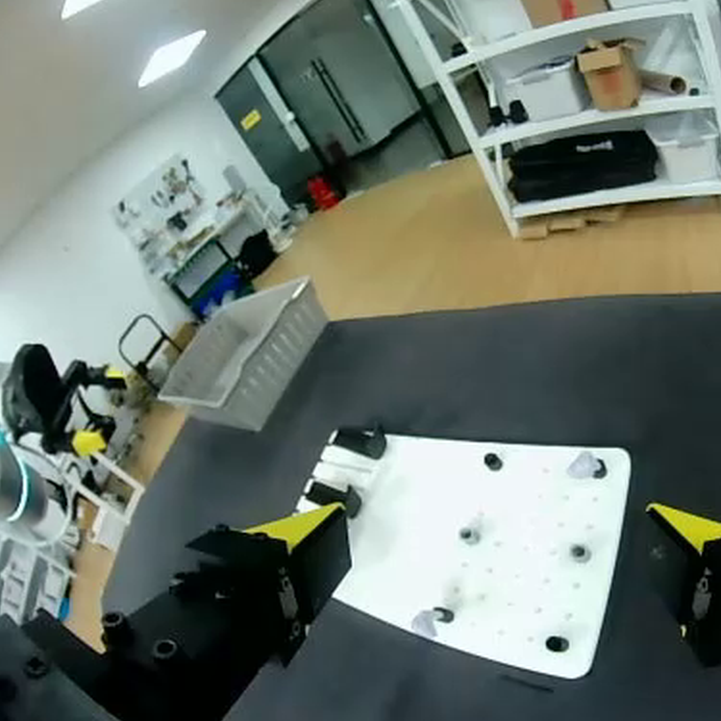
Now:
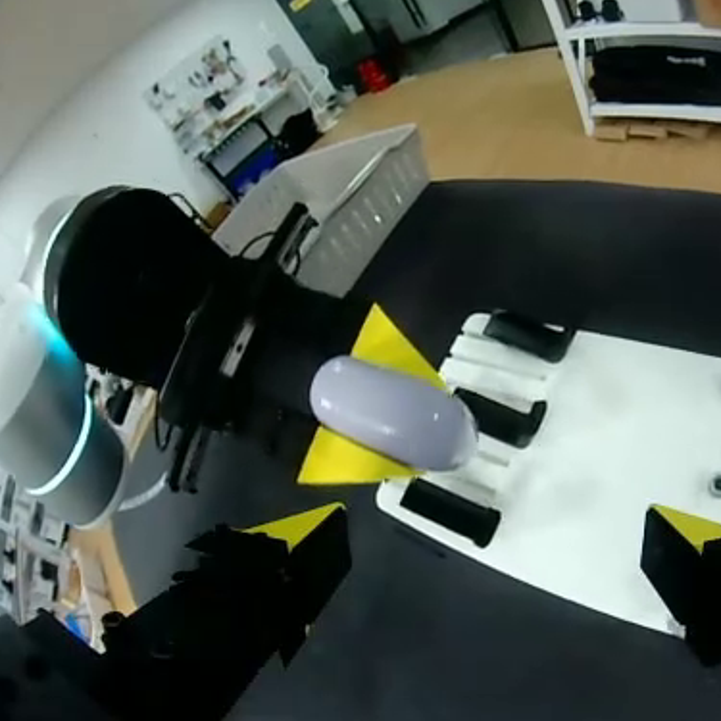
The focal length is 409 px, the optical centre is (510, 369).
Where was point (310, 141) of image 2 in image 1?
[266, 263]
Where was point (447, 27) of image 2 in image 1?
[387, 138]
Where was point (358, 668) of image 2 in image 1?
[265, 678]
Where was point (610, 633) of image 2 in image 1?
[404, 645]
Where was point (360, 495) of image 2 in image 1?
hidden
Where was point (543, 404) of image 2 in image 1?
[349, 488]
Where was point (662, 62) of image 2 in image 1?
[572, 153]
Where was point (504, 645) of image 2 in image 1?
[344, 653]
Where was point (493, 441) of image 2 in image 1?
hidden
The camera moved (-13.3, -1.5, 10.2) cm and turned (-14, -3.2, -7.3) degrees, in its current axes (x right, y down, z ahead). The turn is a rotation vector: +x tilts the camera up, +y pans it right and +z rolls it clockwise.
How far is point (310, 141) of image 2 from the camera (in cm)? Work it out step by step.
Same point in image 1: (266, 263)
Lens distortion: too large to triangulate
Estimated depth ≈ 338.4 cm
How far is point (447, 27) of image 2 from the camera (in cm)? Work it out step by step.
Same point in image 1: (387, 138)
Lens distortion: too large to triangulate
Estimated depth ≈ 285.7 cm
